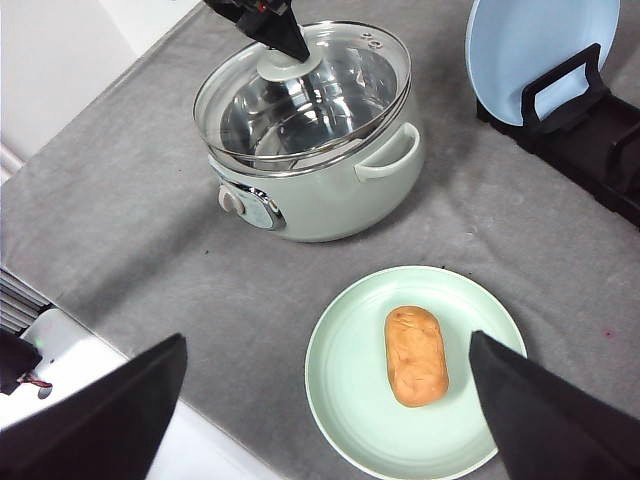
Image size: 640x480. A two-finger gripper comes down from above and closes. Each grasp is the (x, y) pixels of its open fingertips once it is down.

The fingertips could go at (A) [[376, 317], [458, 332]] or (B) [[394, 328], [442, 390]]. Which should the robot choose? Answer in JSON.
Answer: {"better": "A", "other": "too_narrow"}

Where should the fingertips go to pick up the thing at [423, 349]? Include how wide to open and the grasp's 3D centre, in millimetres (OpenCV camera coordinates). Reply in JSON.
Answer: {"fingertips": [[378, 361], [457, 354]], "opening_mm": 72, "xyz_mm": [82, 111, 419]}

